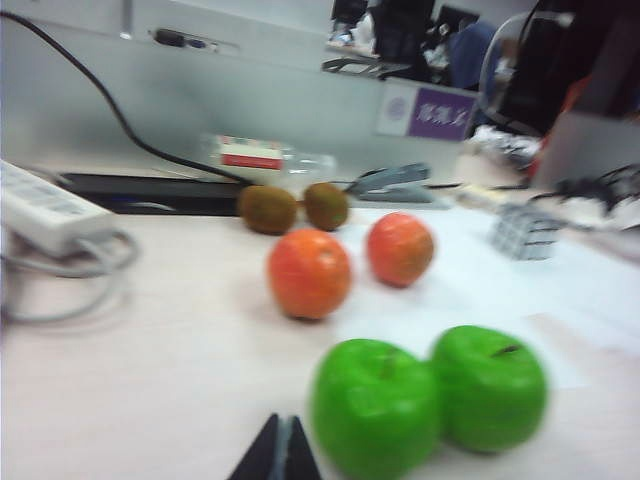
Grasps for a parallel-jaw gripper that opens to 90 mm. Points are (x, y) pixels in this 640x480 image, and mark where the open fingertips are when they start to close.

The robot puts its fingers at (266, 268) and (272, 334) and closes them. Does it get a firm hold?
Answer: No

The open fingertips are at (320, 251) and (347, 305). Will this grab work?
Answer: Yes

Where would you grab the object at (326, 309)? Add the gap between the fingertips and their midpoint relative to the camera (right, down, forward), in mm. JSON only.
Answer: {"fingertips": [[259, 269], [357, 276]], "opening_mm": 85, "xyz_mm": [-16, 27, 386]}

